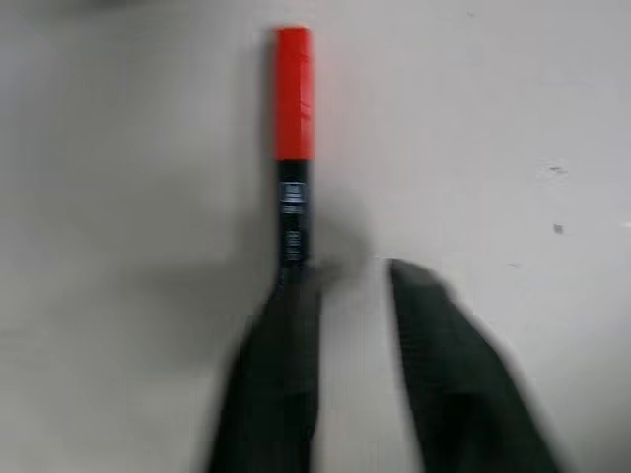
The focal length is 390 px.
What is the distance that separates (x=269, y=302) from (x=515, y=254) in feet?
0.247

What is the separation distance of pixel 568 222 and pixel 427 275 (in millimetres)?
54

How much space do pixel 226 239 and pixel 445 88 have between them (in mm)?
76

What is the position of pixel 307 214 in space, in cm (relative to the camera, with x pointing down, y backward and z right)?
(-0.6, -10.7, -0.2)

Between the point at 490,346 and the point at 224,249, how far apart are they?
0.260ft

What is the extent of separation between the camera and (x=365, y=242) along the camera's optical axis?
115mm

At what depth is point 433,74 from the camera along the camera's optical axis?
10.5 centimetres

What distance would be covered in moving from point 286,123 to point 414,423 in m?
0.076

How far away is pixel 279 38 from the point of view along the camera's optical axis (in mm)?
97

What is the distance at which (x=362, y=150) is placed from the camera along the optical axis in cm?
11.1

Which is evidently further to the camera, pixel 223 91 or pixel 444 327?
pixel 223 91

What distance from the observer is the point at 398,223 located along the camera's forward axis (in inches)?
4.45

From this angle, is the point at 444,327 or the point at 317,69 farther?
the point at 317,69

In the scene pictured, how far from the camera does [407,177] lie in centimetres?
11.1

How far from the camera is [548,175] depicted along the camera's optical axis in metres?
0.109

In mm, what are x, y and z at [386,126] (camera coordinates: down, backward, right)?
(-31, -109, 20)

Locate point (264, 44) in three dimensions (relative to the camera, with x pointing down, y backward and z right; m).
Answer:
(-0.053, -0.107, -0.014)

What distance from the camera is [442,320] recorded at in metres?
0.072

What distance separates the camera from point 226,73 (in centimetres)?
10.9

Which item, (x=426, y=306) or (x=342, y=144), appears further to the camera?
(x=342, y=144)

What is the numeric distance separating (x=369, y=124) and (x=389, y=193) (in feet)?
0.066
